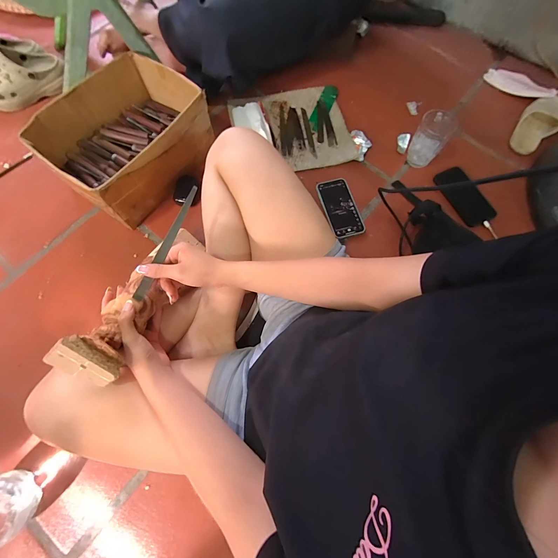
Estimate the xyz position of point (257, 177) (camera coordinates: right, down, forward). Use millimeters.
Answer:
(-38, -177, 479)

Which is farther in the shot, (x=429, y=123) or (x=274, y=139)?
(x=274, y=139)

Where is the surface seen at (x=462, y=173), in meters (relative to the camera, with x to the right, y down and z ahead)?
(0.488, -0.280, 0.728)

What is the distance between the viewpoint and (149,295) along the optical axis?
0.437 meters

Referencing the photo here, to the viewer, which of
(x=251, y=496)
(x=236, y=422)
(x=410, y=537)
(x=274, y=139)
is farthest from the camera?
(x=274, y=139)

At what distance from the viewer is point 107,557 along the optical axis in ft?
1.562

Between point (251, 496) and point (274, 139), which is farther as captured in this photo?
point (274, 139)

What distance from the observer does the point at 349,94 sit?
2.808 ft

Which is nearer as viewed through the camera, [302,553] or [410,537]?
[410,537]

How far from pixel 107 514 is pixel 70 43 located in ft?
3.162

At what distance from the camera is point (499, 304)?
8.06 inches

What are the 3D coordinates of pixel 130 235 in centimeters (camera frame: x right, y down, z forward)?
(-35.6, -10.5, 65.9)

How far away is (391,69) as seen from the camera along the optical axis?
2.965 feet

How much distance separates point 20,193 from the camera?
680 millimetres

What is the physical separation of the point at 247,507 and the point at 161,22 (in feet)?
3.474

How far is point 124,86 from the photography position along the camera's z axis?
2.251 ft

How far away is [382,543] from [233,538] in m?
0.189

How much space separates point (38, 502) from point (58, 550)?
0.288 feet

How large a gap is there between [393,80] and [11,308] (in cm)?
123.1

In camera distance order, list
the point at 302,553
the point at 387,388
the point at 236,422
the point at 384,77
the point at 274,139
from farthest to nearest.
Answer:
the point at 384,77
the point at 274,139
the point at 236,422
the point at 387,388
the point at 302,553

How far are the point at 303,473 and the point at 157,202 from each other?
2.121 ft

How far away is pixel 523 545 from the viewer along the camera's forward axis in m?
0.127

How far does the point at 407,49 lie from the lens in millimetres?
919
